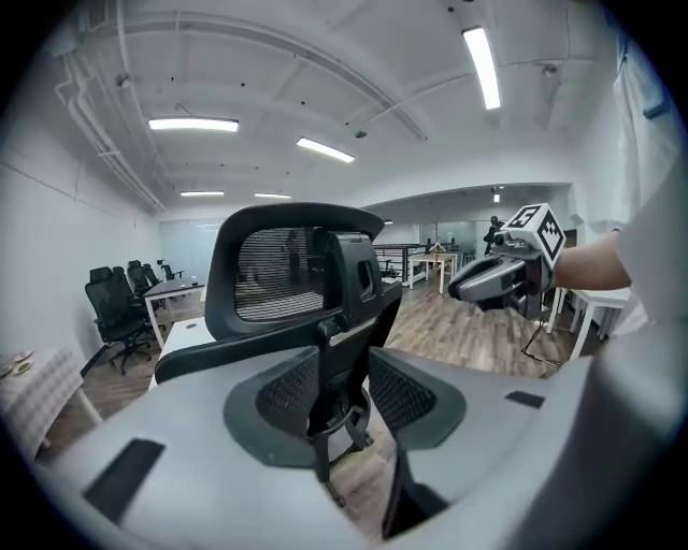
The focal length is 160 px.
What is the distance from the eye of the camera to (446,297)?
3004mm

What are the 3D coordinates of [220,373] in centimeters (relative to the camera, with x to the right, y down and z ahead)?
(-6.4, 5.2, 6.4)

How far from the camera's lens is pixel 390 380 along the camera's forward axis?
0.272 feet

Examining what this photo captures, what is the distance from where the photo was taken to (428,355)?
1376 millimetres

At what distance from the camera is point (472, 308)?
2.353 m

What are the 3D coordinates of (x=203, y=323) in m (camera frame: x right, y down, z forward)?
(-0.697, 0.252, 0.635)

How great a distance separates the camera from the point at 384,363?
89 mm

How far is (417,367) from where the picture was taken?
0.248ft

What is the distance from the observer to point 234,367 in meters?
0.071

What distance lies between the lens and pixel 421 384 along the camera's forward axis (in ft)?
0.207

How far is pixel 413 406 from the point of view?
0.217 feet

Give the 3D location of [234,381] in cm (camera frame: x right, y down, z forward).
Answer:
(-5.3, 5.2, 6.0)
